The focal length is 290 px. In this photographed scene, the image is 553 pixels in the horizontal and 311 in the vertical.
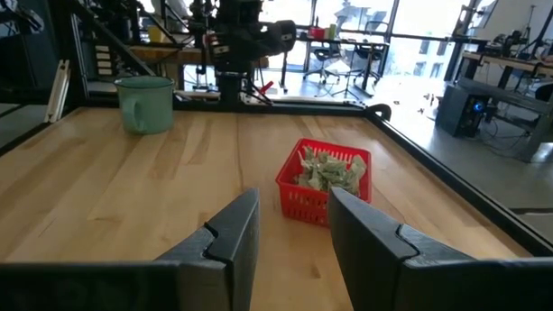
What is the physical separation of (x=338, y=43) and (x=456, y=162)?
220.9 centimetres

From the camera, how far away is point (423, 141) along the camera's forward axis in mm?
3002

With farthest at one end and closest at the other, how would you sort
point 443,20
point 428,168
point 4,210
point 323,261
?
point 443,20 → point 428,168 → point 4,210 → point 323,261

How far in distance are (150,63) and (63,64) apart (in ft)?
3.411

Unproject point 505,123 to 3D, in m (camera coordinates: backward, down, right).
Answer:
(-3.270, -0.362, 2.554)

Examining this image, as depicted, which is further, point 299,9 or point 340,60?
point 340,60

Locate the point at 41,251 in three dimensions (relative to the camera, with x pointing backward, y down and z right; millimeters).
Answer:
(-293, 97, -239)

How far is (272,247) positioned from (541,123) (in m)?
3.370

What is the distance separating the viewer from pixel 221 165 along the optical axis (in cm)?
48.9

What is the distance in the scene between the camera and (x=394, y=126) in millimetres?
702

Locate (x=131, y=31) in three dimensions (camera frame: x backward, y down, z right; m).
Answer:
(-1.873, -0.805, -0.940)

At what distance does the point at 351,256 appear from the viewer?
8.6 centimetres

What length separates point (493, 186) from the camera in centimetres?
226.6

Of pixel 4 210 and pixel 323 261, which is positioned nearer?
pixel 323 261

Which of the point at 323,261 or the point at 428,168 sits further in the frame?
the point at 428,168

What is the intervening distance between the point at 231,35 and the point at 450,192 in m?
0.463

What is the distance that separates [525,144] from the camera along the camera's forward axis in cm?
278.9

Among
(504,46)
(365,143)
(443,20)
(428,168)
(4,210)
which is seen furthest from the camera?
(443,20)

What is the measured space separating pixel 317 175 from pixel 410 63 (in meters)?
4.429

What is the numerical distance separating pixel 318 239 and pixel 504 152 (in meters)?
3.348

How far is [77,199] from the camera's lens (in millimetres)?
373

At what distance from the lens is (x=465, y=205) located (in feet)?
1.446

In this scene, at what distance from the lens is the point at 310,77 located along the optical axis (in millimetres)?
4347
